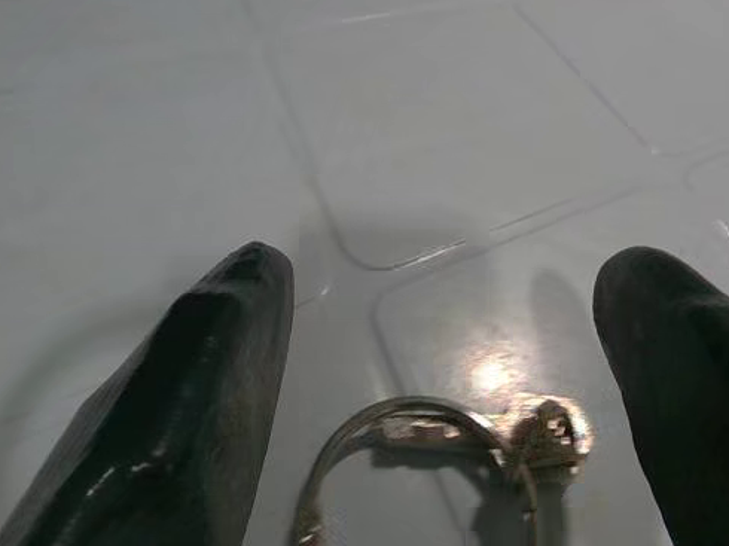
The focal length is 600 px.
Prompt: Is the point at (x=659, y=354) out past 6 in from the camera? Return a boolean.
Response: false

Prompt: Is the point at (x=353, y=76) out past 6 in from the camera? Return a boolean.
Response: true

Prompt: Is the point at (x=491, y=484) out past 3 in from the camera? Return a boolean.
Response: true

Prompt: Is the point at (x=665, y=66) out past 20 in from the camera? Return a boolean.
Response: false

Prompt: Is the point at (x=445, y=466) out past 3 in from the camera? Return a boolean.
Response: true

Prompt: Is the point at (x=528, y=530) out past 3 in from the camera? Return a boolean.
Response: true

